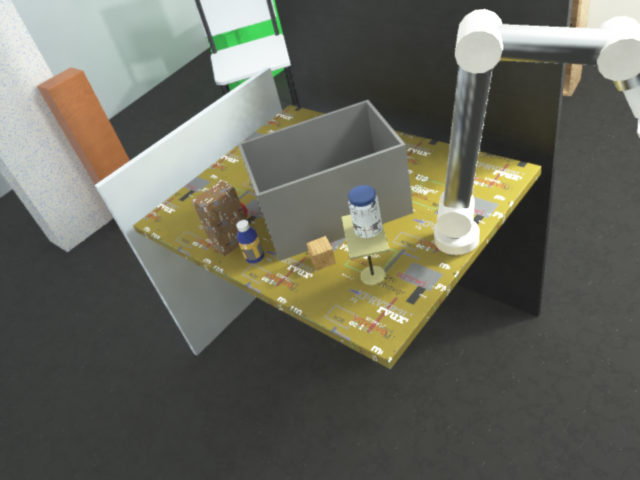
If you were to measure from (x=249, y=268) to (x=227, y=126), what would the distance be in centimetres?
69.9

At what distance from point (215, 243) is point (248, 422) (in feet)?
2.523

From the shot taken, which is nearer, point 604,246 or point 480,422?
point 480,422

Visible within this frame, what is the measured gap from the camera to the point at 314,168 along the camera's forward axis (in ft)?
5.304

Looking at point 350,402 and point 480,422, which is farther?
point 350,402

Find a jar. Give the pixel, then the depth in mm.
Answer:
(365, 211), 1178 mm

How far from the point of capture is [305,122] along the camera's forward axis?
1516mm

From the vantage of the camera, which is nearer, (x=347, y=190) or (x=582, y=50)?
(x=582, y=50)

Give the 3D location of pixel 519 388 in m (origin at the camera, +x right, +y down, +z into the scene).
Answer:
(0.660, 0.491, 1.839)

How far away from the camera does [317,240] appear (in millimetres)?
1407

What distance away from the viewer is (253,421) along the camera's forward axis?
1.946 meters

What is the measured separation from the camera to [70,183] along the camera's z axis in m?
2.779

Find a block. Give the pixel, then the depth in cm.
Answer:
(321, 253), 137.3 cm

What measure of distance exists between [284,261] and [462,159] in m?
0.532

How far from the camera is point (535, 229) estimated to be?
1769 millimetres

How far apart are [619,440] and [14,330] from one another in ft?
8.048

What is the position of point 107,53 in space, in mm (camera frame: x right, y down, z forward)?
(-1459, -1280, 3817)

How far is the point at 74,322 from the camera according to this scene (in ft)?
8.181

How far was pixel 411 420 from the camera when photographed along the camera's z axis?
6.010 ft
